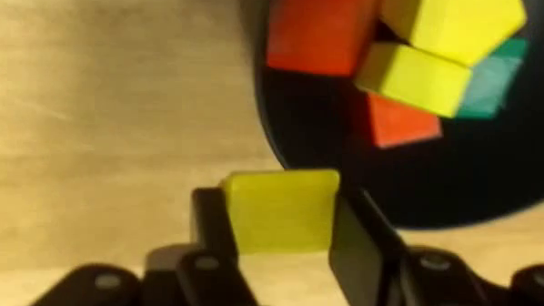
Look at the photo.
Report the depth value at the small yellow block near <281, 211>. Report lengths in centimetres. Don't use digits. Sixteen centimetres.
What is the distance between the camera and the yellow pentagonal block near <464, 8>? Report lengths in centimetres. Don't use digits. Twenty-four centimetres.
Let me know the depth of the point at <59, 115>. Report lengths in centimetres. Don't use digits. Thirty centimetres.
